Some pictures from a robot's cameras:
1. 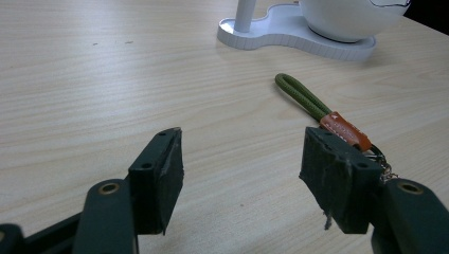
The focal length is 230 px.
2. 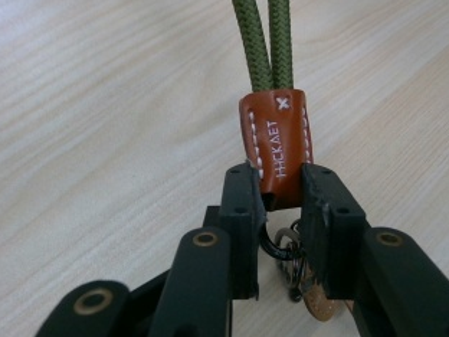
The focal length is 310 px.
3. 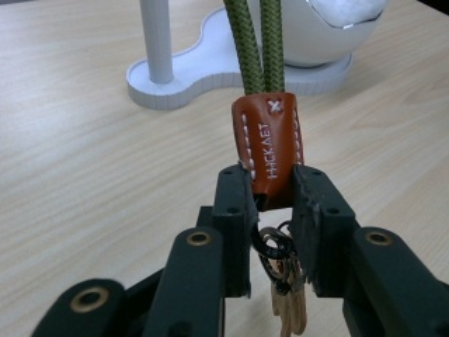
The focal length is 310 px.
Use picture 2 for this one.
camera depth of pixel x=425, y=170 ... 15.9cm
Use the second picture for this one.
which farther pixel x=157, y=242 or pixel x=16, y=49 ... Pixel x=16, y=49
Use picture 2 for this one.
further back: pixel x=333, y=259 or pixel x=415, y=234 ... Pixel x=415, y=234
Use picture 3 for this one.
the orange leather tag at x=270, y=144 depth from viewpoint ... 9.0cm
